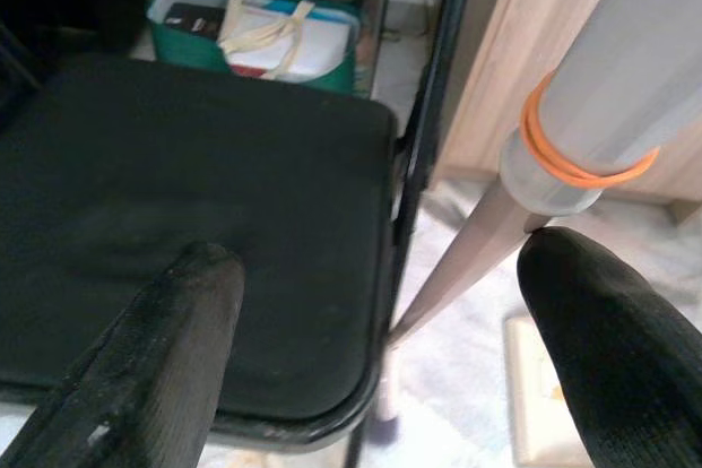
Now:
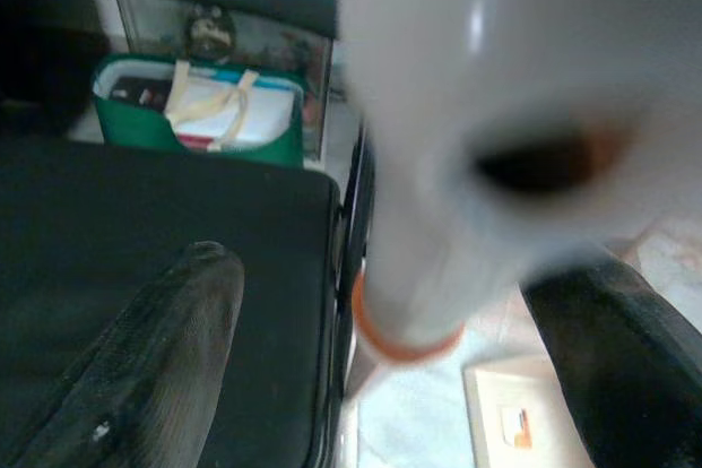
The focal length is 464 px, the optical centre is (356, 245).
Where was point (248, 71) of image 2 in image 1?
[303, 2]
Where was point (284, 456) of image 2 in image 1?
[339, 371]
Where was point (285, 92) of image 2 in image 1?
[340, 24]
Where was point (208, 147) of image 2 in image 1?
[262, 77]
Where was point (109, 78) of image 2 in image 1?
[163, 4]
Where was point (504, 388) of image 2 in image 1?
hidden
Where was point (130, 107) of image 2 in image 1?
[184, 35]
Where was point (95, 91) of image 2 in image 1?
[149, 15]
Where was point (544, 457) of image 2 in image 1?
hidden
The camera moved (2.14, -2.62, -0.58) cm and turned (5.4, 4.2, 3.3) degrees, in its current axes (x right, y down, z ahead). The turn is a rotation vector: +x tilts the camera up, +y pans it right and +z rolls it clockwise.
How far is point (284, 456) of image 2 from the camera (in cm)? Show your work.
In image 1: (339, 371)
Lens distortion: small
Without the rotation = (339, 371) rotated by (-5.4, -4.2, -3.3) degrees = (313, 422)
Parallax in y = 422 - 456 = -34 px
Pixels from centre = 422 - 245 = 177 px
Depth = (focal length × move down - pixels from centre × move ahead) / parallax = (464 × (-2.62) - 177 × (-0.58)) / (-34) = (-1215.68 - (-102.66)) / (-34) = -1113.02 / (-34) = 32.7 cm
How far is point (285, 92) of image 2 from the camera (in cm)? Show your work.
In image 1: (340, 24)
Lens distortion: small
Without the rotation = (340, 24) rotated by (-5.4, -4.2, -3.3) degrees = (296, 77)
Parallax in y = 77 - 92 = -15 px
Pixels from centre = 77 - 245 = -168 px
Depth = (focal length × move down - pixels from centre × move ahead) / parallax = (464 × (-2.62) - (-168) × (-0.58)) / (-15) = (-1215.68 - 97.44) / (-15) = -1313.12 / (-15) = 87.5 cm
